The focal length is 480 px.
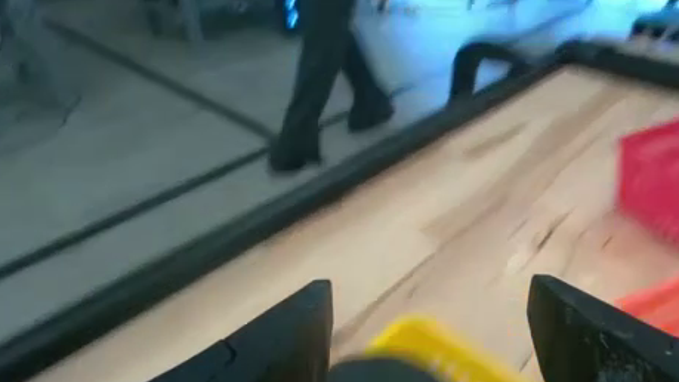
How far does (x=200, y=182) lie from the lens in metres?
2.117

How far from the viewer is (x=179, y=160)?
2.284 metres

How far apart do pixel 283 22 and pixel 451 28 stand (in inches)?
51.76

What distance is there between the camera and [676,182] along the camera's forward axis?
0.295 m

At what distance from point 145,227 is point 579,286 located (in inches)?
71.54

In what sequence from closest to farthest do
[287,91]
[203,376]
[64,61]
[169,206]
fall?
[203,376], [169,206], [287,91], [64,61]

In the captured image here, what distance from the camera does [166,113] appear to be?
2.719 meters

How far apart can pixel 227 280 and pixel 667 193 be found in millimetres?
302

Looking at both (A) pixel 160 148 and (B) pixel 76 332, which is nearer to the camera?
(B) pixel 76 332

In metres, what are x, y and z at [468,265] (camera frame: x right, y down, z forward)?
(0.087, 0.050, 0.314)

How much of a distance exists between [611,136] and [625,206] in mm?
136

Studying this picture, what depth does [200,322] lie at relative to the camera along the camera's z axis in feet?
0.943

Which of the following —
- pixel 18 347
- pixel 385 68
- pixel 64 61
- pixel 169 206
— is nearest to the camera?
pixel 18 347

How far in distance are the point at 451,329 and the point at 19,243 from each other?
78.54 inches

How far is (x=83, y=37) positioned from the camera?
3.878m

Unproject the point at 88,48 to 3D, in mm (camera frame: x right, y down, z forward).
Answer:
(-1771, -1008, 3654)

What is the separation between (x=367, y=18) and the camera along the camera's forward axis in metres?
4.081

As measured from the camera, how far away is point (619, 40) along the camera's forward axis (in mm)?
648

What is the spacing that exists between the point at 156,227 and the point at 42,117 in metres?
1.336

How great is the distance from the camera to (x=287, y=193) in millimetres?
371

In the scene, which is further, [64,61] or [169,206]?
[64,61]

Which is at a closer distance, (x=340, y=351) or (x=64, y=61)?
(x=340, y=351)

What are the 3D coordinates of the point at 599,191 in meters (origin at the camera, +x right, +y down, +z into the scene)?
(0.217, 0.000, 0.378)
